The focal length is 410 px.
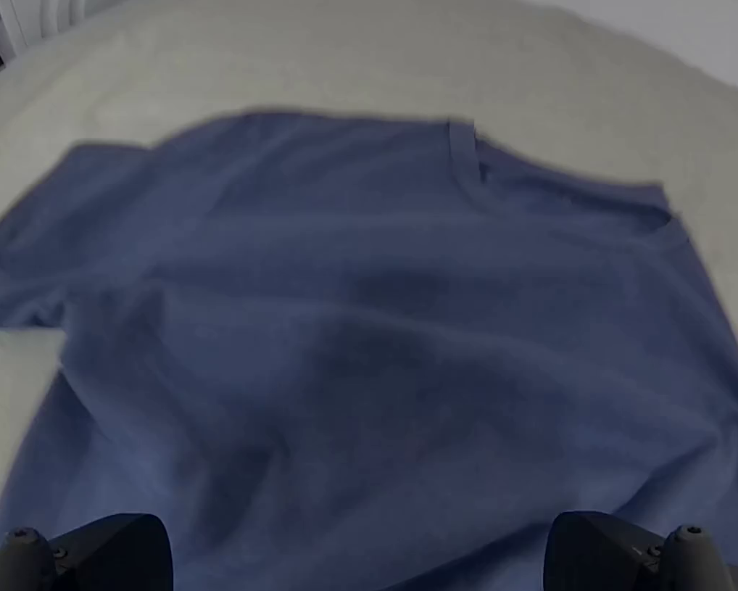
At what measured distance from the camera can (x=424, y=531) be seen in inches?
5.04

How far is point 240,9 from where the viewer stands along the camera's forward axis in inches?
14.23

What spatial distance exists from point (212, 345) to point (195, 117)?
175mm

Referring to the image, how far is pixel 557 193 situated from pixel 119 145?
0.922ft

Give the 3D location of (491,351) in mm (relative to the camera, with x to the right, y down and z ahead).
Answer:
(52, 23, 168)

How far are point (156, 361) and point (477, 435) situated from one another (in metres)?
0.134

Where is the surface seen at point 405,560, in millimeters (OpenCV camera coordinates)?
(13, 89, 119)

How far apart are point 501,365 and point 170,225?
6.85 inches

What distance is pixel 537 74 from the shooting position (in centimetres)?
30.6

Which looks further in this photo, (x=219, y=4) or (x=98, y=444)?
(x=219, y=4)

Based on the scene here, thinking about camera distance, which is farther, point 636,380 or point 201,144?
point 201,144

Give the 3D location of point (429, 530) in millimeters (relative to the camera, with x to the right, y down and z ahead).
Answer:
(22, 83, 128)

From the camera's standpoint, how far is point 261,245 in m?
0.191

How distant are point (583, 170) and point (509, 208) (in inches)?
3.01

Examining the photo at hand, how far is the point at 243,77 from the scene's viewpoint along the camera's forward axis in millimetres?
276

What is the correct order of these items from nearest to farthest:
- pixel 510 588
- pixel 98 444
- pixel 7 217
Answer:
pixel 510 588, pixel 98 444, pixel 7 217

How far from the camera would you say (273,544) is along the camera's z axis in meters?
0.123

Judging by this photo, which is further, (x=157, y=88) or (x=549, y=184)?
(x=157, y=88)

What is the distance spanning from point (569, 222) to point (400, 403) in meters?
0.143

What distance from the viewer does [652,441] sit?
147 millimetres

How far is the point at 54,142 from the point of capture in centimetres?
23.8

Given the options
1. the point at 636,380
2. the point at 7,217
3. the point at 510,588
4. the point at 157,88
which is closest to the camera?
the point at 510,588

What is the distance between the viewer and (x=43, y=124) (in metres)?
0.252
